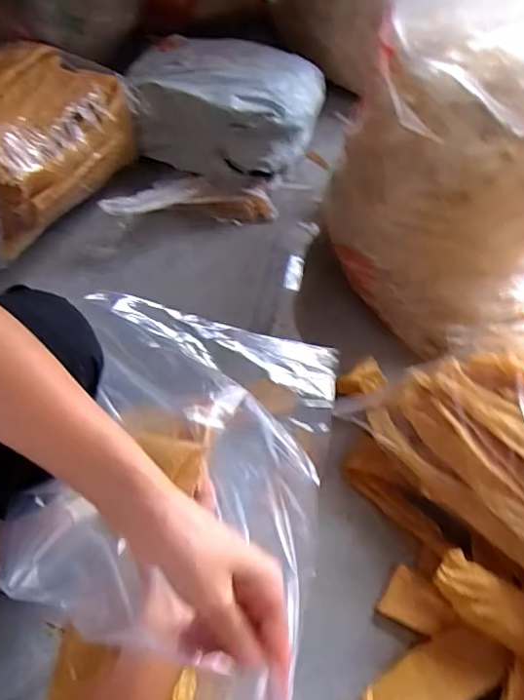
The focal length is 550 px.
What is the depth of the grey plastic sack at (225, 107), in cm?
107.0
